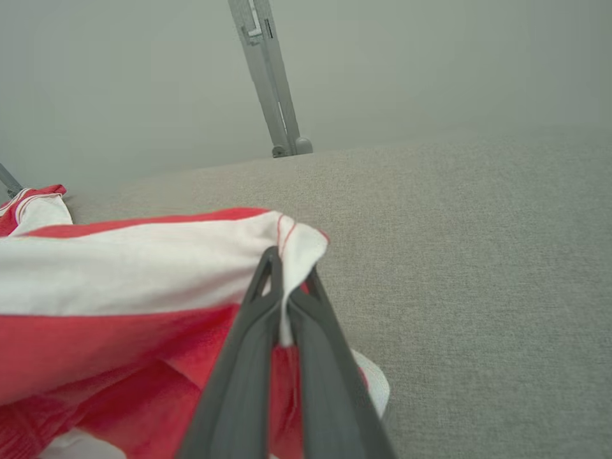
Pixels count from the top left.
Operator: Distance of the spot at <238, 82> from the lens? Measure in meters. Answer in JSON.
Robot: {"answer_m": 0.648}
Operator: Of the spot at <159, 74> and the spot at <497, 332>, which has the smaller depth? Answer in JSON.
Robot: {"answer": "spot at <497, 332>"}
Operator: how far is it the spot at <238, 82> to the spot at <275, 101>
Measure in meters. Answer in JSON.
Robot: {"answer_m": 0.087}
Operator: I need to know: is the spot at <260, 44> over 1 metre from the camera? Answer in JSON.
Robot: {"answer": false}
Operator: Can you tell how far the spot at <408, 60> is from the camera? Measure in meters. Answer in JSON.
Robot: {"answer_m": 0.593}
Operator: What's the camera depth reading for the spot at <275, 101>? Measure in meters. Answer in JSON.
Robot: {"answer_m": 0.664}
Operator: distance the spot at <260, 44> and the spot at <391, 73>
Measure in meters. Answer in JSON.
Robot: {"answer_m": 0.257}
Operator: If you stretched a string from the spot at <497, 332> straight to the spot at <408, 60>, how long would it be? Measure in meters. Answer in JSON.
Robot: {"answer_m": 0.533}
